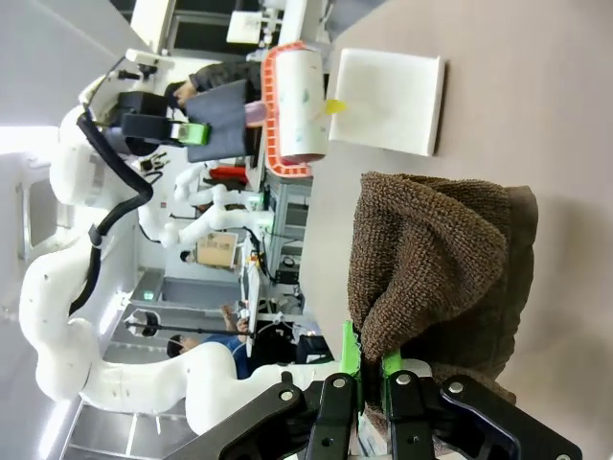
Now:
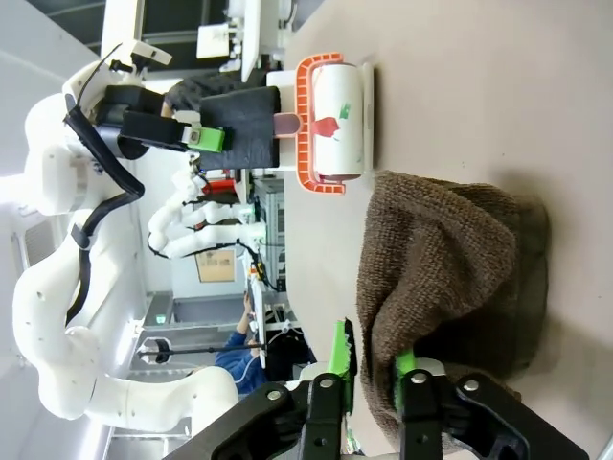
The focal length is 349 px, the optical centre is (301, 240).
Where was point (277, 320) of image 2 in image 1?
[269, 311]
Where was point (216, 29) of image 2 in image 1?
[250, 16]
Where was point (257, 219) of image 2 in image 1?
[265, 208]
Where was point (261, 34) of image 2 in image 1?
[303, 28]
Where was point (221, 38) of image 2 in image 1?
[253, 26]
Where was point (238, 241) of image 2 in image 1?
[244, 227]
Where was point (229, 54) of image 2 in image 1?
[258, 42]
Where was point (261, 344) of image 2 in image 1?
[251, 332]
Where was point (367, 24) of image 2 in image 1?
[441, 25]
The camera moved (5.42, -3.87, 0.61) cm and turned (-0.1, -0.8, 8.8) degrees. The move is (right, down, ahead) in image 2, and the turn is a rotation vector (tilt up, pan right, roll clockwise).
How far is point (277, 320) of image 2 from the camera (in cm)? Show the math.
Same point in image 1: (269, 311)
Lens distortion: small
Without the rotation = (269, 311) rotated by (0.1, 0.8, -8.8) degrees = (285, 314)
Disparity in x = 285 − 277 = 8 px, too small to triangulate
Depth ≈ 231.9 cm
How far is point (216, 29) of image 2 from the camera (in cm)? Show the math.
Same point in image 1: (250, 16)
Lens distortion: too large to triangulate
Depth ≈ 397.1 cm
